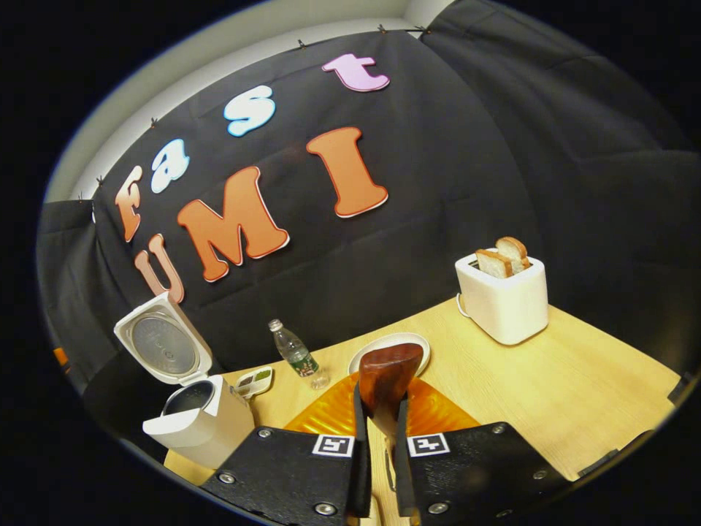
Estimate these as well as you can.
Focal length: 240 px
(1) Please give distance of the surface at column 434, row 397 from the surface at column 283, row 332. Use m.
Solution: 0.448 meters
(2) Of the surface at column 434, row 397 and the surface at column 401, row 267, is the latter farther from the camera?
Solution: yes
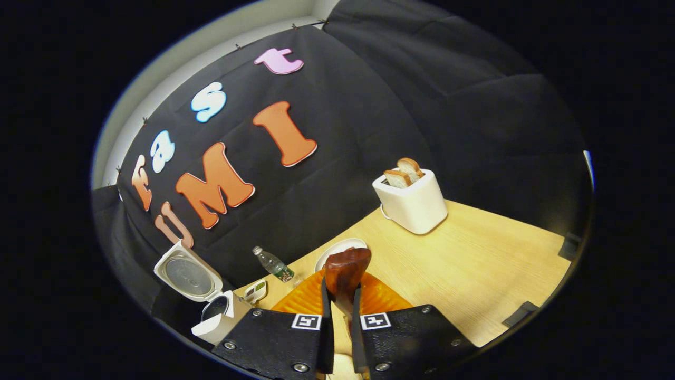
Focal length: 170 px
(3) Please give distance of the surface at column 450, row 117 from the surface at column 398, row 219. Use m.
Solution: 0.501 meters
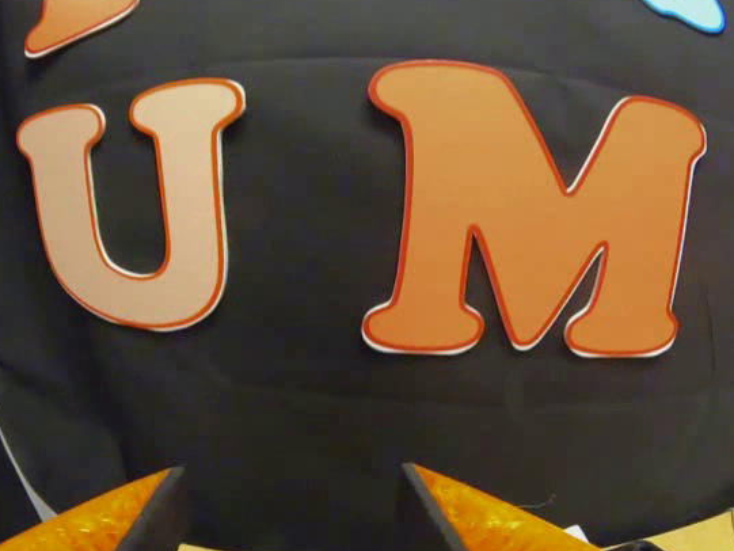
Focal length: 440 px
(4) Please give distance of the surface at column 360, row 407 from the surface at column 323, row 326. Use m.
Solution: 0.112 meters
